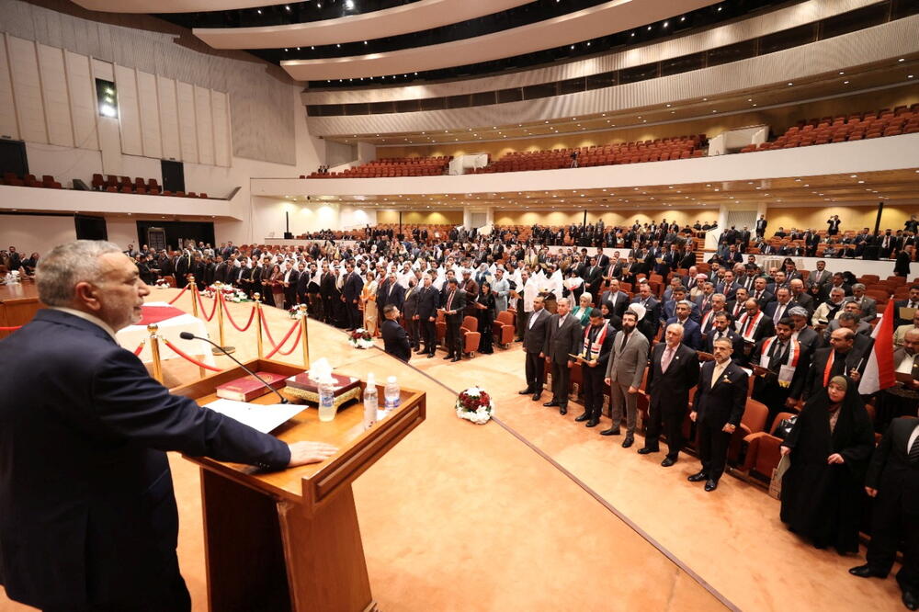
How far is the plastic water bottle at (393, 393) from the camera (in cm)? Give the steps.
Edges: (392, 376), (392, 410)
Physical size ≈ 14.4 cm
Size in pixels = 410 − 376 = 34 px
Focal length ≈ 430 px
Distance from the camera = focal length × physical size / size in pixels = 430 × 14.4 / 34 = 182.1 cm
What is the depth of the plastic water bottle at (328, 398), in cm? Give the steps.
Edges: (327, 379), (327, 422)
Physical size ≈ 16.8 cm
Size in pixels = 422 − 379 = 43 px
Distance from the camera = focal length × physical size / size in pixels = 430 × 16.8 / 43 = 168.0 cm
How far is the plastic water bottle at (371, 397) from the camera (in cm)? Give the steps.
Edges: (370, 373), (370, 426)
Physical size ≈ 20.5 cm
Size in pixels = 426 − 373 = 53 px
Distance from the camera = focal length × physical size / size in pixels = 430 × 20.5 / 53 = 166.3 cm
